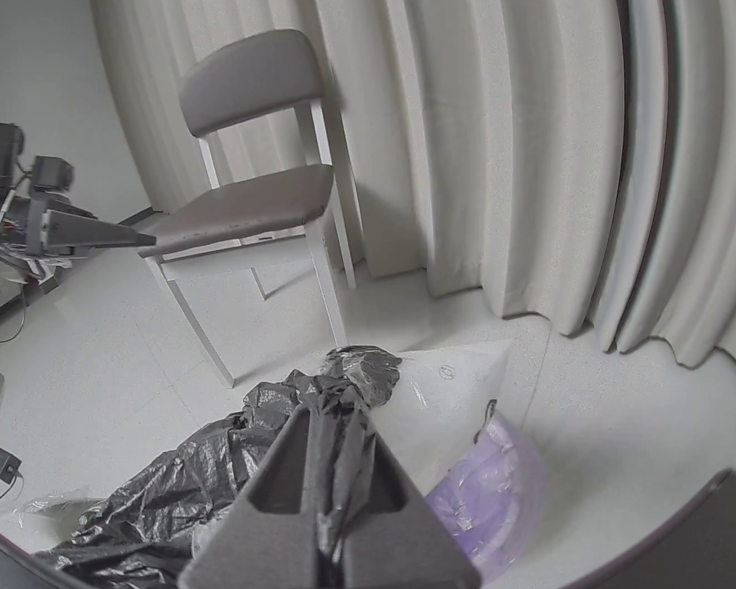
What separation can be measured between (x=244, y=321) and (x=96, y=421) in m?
0.578

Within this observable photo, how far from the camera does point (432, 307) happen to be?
0.853 m

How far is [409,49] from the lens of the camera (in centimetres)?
47.9

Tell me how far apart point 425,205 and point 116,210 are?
3.021m

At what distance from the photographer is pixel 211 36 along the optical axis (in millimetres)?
742

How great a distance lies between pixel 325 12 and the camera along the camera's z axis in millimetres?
498

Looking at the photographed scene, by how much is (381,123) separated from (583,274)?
0.604 m

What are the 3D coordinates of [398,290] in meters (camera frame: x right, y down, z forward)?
(0.100, -0.012, 0.936)

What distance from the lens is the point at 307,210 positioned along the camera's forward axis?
41.5 centimetres

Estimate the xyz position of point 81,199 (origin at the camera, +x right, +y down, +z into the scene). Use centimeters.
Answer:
(-265.5, -80.5, 179.7)

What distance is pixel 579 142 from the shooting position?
17.59 inches

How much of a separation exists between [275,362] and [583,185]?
834mm

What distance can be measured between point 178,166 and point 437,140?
1709mm

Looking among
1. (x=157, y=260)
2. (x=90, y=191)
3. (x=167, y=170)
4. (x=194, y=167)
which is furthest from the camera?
(x=90, y=191)

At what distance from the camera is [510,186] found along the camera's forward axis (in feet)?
1.806

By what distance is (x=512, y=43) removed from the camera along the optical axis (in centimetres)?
37.4

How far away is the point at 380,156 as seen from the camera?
2.405 ft

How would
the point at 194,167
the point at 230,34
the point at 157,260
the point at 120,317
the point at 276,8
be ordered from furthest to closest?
the point at 194,167, the point at 120,317, the point at 230,34, the point at 276,8, the point at 157,260

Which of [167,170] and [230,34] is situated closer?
[230,34]

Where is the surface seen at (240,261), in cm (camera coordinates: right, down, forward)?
(-22.1, -5.5, 47.1)

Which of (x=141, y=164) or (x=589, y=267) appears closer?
(x=589, y=267)

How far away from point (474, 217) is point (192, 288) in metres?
1.135

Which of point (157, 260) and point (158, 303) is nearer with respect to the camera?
point (157, 260)
